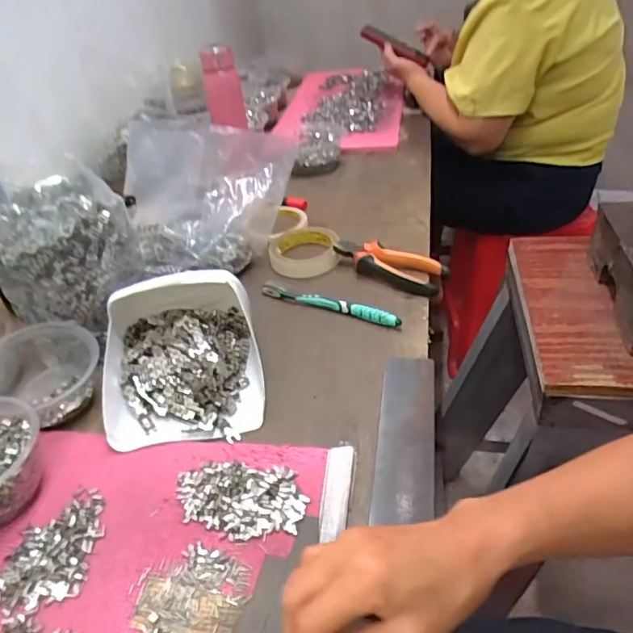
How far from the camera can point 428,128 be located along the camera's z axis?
1109 mm

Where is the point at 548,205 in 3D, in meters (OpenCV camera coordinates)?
(0.535, -0.256, 1.200)

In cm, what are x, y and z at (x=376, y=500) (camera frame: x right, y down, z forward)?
(4.8, 14.6, 41.3)

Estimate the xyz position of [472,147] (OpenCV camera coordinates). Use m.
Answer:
(0.318, -0.344, 1.061)

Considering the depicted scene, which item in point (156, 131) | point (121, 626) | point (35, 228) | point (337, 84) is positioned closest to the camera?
point (121, 626)

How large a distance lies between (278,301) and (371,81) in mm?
901

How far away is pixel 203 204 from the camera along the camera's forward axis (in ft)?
2.243

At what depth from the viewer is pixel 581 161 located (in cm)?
110.1

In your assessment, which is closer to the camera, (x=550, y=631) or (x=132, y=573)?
(x=132, y=573)

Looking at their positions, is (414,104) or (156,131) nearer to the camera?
(156,131)

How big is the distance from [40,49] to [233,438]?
69.7 centimetres

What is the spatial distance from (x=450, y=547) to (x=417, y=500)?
0.119 meters

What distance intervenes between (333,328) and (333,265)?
123 millimetres

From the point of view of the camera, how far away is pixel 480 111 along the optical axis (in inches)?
40.24

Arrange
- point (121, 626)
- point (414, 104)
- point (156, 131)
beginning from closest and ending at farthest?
point (121, 626)
point (156, 131)
point (414, 104)

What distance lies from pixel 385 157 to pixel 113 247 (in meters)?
0.586

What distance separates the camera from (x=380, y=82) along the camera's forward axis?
50.70 inches

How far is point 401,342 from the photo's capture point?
560 mm

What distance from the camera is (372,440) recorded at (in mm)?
464

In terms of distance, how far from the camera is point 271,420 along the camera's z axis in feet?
1.624

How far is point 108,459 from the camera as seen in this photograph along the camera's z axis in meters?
0.470

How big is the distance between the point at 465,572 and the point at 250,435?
24.6 centimetres

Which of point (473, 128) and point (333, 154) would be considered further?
point (473, 128)
